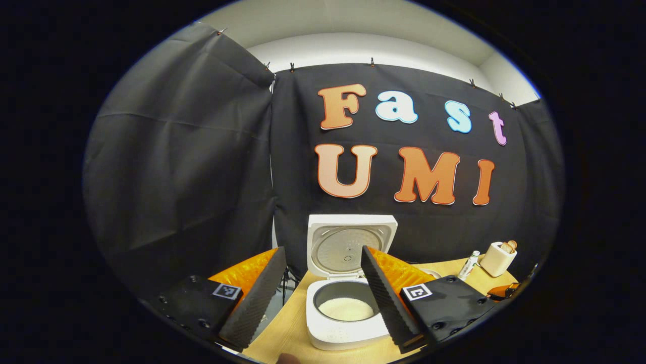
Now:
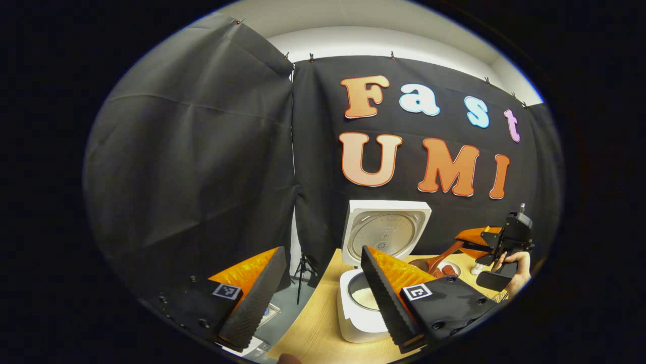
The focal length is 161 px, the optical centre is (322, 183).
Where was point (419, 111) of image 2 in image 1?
[396, 119]
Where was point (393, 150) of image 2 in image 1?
[368, 161]
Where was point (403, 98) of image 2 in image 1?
[380, 107]
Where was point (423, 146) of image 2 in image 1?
[399, 156]
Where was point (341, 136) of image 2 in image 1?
[317, 148]
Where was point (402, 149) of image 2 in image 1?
[378, 159]
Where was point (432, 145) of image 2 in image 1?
[408, 154]
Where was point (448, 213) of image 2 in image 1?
[427, 222]
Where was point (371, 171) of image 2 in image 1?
[347, 182]
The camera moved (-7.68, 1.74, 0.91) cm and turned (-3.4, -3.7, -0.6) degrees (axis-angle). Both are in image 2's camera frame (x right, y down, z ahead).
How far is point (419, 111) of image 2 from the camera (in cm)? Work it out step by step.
Match in image 1: (396, 119)
Lens distortion: too large to triangulate
Depth by eye ≈ 65.2 cm
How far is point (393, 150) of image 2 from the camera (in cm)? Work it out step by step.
Match in image 1: (368, 161)
Lens distortion: too large to triangulate
Depth by eye ≈ 74.6 cm
